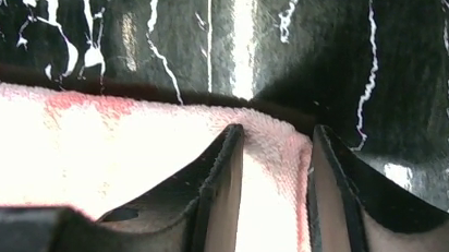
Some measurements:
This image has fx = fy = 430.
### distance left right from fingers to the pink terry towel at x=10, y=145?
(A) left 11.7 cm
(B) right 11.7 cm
(A) left 11.7 cm

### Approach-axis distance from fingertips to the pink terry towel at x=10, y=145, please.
1.6 cm

